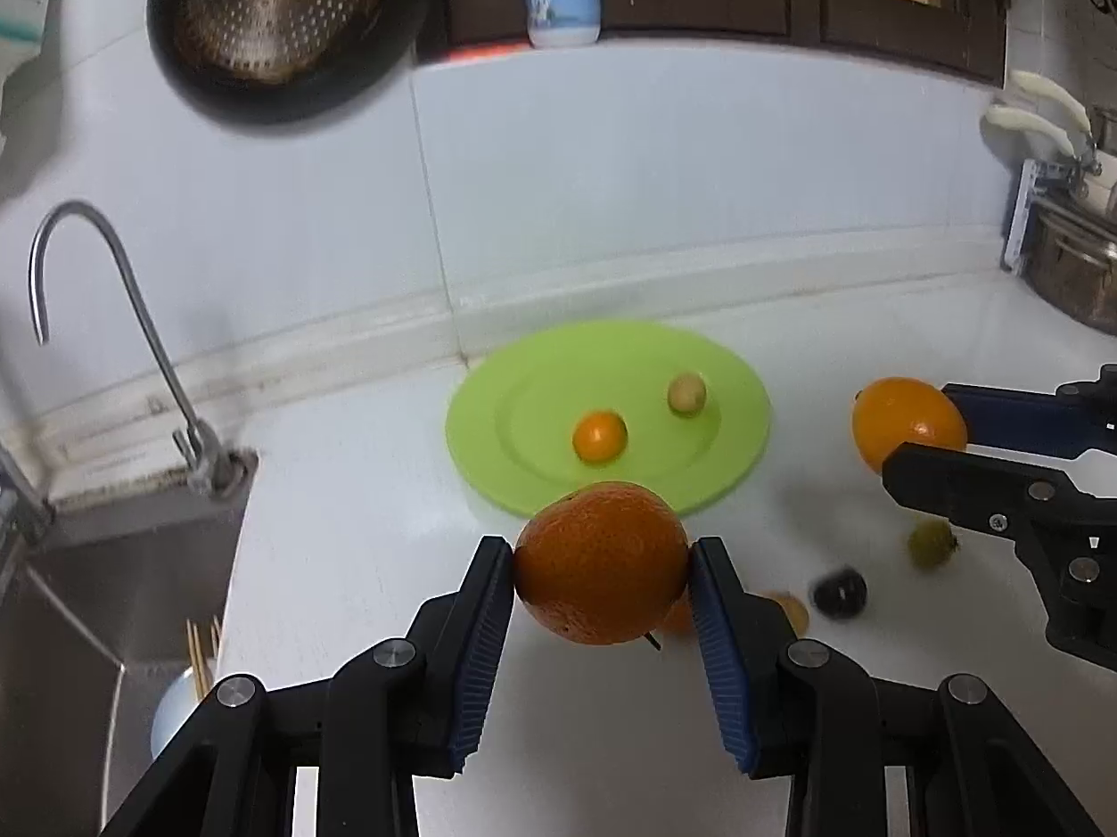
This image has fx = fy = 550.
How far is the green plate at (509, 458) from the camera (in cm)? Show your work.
Physical span ≈ 21.7 cm
Edge pixels: (445, 419), (772, 416)
Apparent span = √((772 - 445)² + (419 - 416)²) = 327 px
Depth = focal length × physical span / apparent span = 550 × 21.7 / 327 = 36.5 cm
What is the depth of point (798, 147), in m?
0.445
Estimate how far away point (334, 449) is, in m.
0.372
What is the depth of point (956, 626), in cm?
22.7
